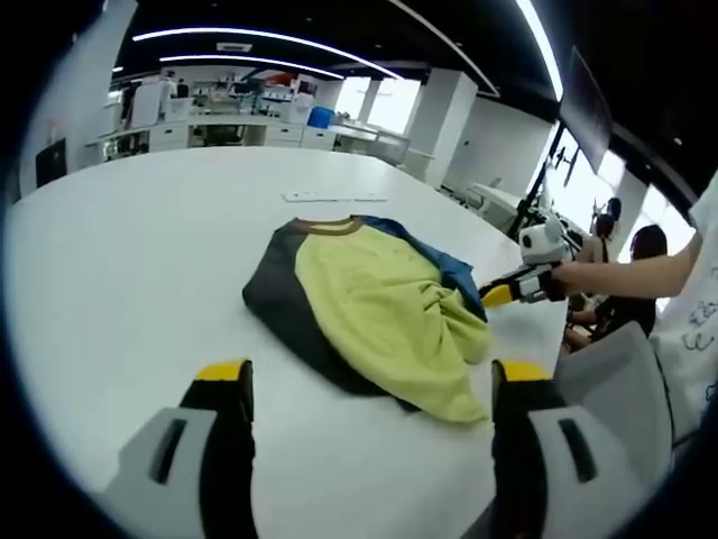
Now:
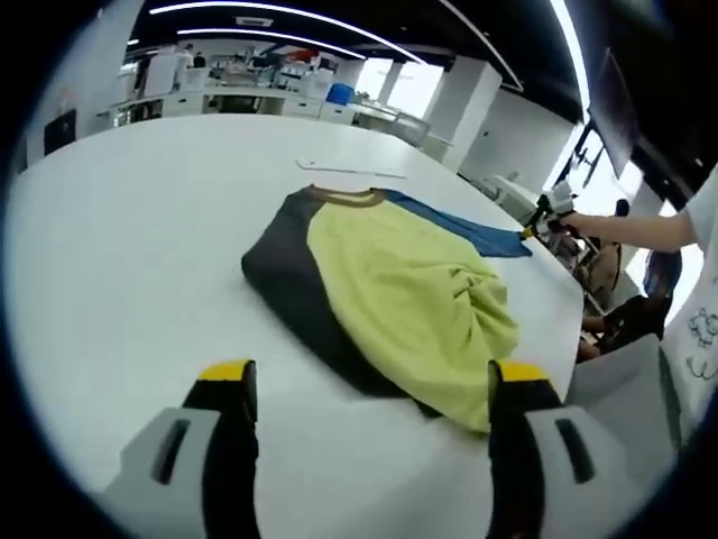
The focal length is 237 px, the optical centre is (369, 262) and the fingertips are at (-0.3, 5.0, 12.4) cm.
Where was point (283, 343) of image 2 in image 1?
[279, 357]
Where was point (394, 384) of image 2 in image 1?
[376, 385]
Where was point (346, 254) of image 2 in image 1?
[330, 279]
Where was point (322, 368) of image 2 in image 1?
[314, 375]
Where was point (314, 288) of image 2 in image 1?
[303, 310]
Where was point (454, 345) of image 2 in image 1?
[428, 349]
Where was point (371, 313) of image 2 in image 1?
[353, 328]
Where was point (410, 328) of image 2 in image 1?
[387, 338]
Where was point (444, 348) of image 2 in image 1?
[419, 353]
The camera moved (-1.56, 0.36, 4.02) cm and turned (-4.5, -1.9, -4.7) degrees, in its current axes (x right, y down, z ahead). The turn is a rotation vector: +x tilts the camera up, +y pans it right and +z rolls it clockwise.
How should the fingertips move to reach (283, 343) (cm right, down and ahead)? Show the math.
In image 1: (279, 357)
Lens distortion: too large to triangulate
Estimated depth ≈ 16.8 cm
Right of the camera ≈ -6.7 cm
Down from the camera ≈ 6.2 cm
Offset = (right, down, depth) - fingertips = (-6.7, 6.2, 16.8) - (-0.3, 5.0, 12.4) = (-6.4, 1.2, 4.4) cm
Between the fingers? no
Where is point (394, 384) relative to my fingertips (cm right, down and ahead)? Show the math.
In image 1: (376, 385)
Lens distortion: too large to triangulate
Estimated depth ≈ 17.2 cm
Right of the camera ≈ 2.0 cm
Down from the camera ≈ 9.8 cm
Offset = (right, down, depth) - fingertips = (2.0, 9.8, 17.2) - (-0.3, 5.0, 12.4) = (2.3, 4.8, 4.8) cm
Between the fingers? no
